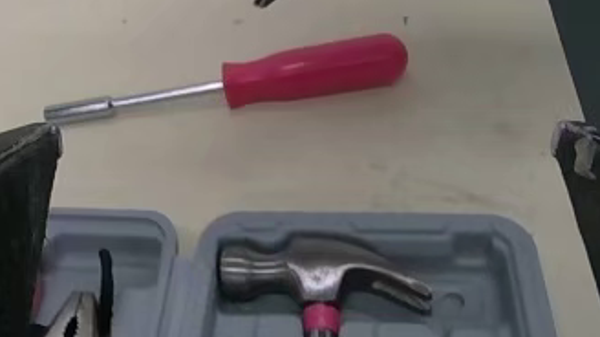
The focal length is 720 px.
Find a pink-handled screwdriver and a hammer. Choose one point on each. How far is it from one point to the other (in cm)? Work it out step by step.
Pink-handled screwdriver: at (368, 61), depth ~ 33.3 cm
Hammer: at (311, 268), depth ~ 25.1 cm
Difference in the image plane ~ 8.1 cm
Depth difference = 33.3 - 25.1 = 8.2 cm
Total distance = sqrt(difference in the image plane**2 + depth difference**2) = sqrt(8.1**2 + 8.2**2) = 11.5 cm
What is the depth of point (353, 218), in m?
0.263
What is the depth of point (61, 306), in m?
0.267
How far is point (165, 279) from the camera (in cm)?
25.7
